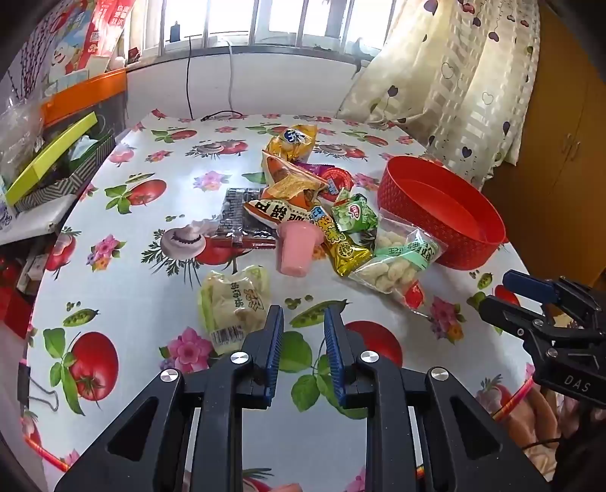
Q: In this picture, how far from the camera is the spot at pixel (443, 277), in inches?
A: 9.6
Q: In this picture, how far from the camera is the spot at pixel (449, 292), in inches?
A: 9.0
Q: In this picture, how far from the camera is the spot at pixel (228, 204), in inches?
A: 9.5
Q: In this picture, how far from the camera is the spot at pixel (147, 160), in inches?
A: 13.7
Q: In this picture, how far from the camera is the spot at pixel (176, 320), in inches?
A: 6.8
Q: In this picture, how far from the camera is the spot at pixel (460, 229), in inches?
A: 12.2
